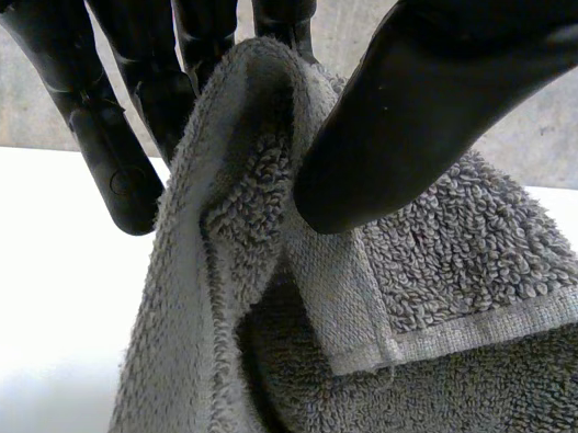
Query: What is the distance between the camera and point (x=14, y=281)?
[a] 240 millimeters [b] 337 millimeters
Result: b
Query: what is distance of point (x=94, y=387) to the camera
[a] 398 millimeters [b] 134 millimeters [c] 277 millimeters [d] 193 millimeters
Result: c
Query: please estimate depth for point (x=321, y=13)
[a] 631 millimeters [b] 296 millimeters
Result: a
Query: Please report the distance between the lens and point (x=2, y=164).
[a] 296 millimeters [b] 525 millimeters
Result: b
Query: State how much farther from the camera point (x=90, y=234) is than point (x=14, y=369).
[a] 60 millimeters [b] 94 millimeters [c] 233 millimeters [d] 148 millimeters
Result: d
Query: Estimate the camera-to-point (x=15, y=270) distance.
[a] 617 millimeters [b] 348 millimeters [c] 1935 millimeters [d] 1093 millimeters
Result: b
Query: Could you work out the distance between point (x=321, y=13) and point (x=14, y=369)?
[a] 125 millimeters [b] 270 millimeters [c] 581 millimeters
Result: c
